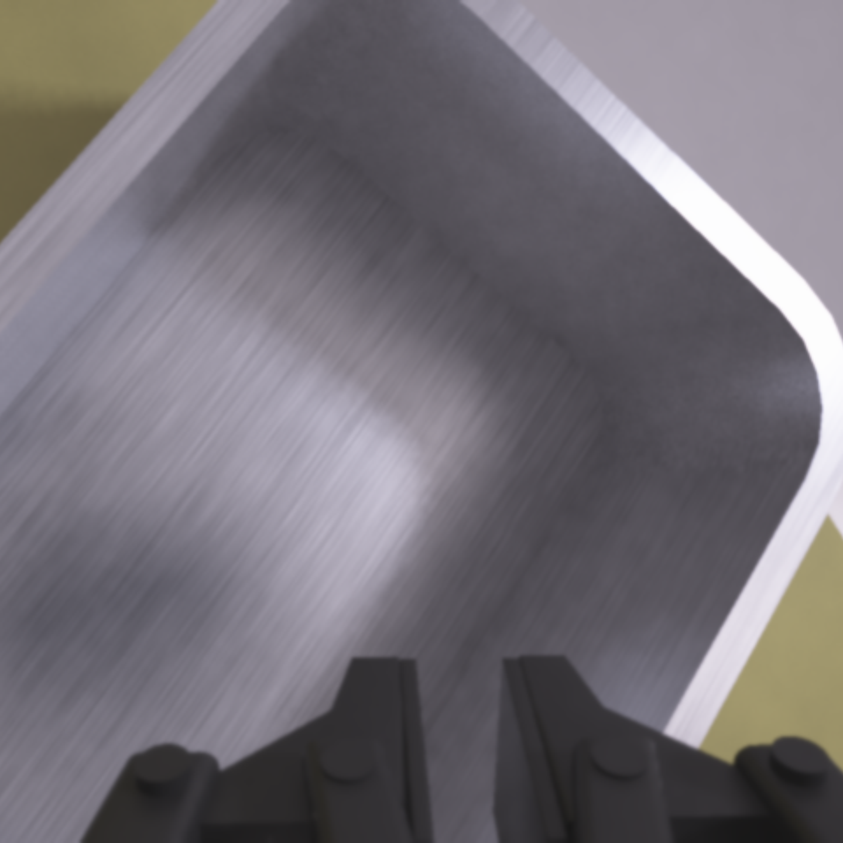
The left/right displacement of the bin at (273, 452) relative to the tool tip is 3 cm to the left.
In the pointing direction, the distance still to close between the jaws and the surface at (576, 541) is 13 cm.
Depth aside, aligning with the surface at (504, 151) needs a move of 2 cm to the right and 5 cm up.
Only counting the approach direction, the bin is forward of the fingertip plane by 13 cm.
